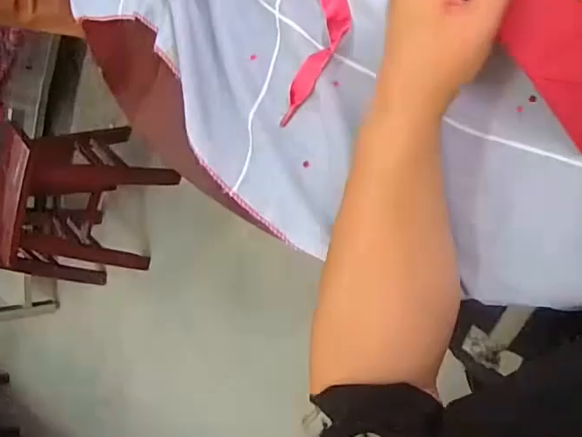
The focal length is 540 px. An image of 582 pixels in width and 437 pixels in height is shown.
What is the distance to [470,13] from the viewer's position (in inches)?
10.88

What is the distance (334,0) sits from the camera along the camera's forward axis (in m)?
0.40

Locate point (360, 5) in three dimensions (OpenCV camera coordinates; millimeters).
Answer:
(48, -162, 395)

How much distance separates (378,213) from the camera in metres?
0.33

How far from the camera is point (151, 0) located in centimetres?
50.7

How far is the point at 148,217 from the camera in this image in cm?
169.3

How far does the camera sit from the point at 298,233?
437mm

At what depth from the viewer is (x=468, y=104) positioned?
0.35 meters

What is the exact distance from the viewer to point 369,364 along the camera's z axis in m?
0.33

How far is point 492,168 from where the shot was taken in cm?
35.1

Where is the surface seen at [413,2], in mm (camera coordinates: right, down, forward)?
(67, -125, 290)
